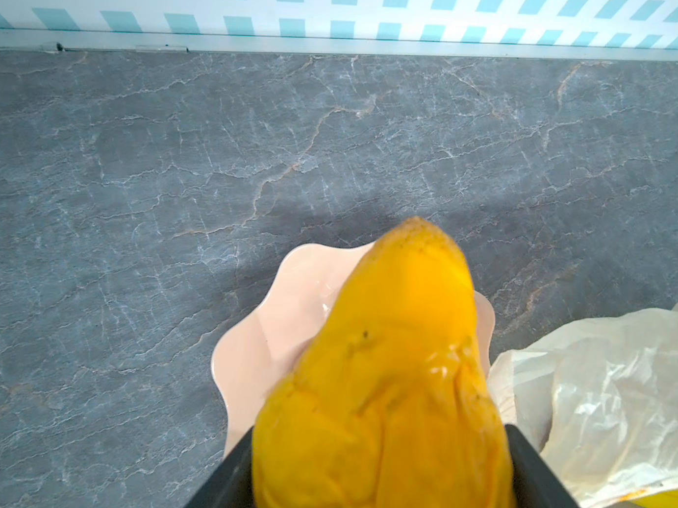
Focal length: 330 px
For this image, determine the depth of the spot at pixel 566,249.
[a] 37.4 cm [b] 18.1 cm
a
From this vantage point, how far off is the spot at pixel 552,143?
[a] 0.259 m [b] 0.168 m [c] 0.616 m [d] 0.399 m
d
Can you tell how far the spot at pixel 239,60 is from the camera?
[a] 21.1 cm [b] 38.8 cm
b
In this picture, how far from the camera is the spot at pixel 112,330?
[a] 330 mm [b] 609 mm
a
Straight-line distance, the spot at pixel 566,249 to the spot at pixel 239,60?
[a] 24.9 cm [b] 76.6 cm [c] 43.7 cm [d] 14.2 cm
c
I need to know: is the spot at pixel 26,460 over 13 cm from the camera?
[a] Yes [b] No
a
